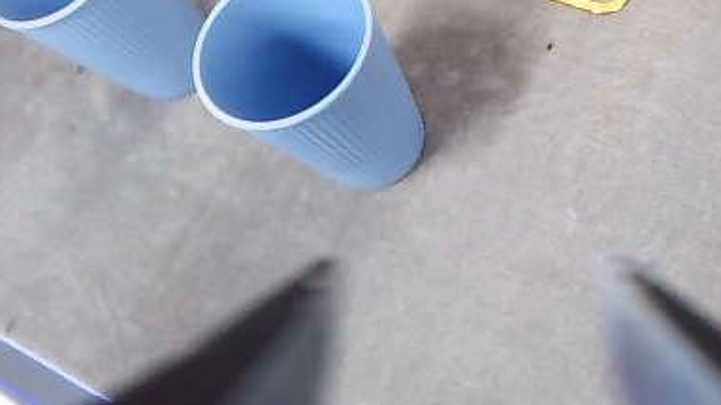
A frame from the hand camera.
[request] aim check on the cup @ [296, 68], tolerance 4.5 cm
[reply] no
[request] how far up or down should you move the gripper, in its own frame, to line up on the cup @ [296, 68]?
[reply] down by 58 mm
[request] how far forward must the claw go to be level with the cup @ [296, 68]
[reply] 284 mm
